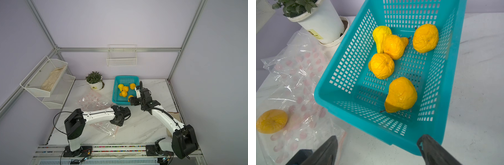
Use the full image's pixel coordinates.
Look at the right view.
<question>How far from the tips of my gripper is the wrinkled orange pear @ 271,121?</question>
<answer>Roughly 16.3 in.</answer>
